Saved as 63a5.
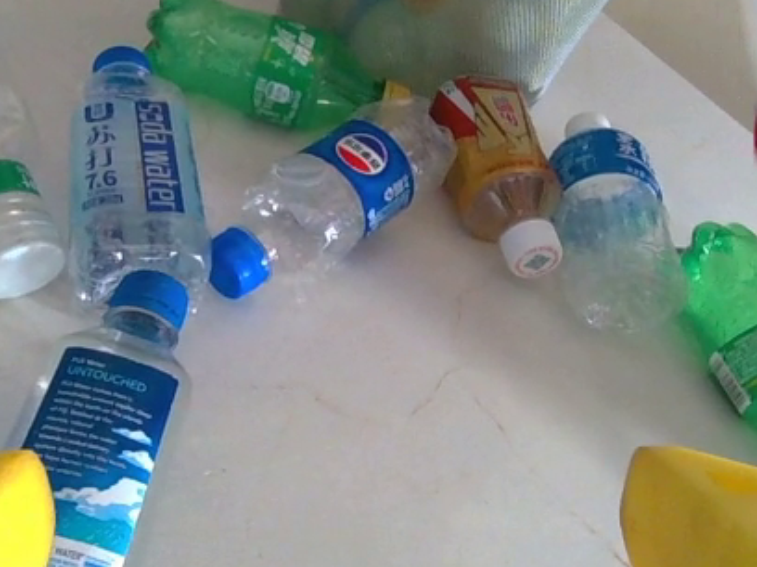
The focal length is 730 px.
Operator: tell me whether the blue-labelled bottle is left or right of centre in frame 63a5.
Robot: left
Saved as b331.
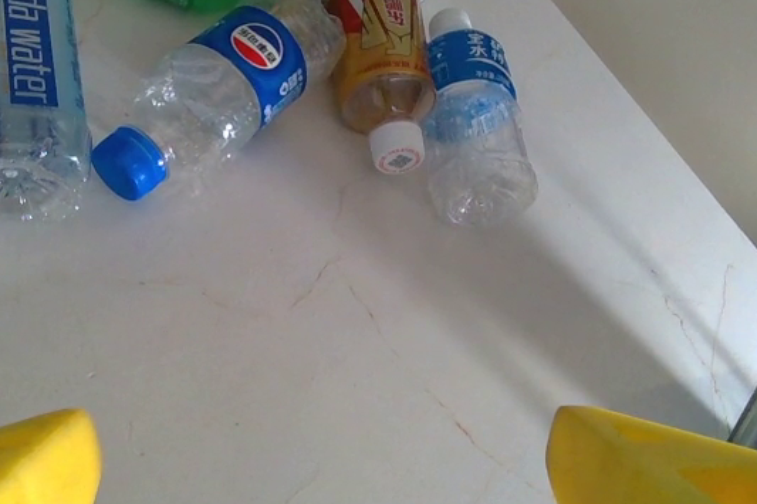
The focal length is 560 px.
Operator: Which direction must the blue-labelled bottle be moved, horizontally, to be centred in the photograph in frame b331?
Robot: right
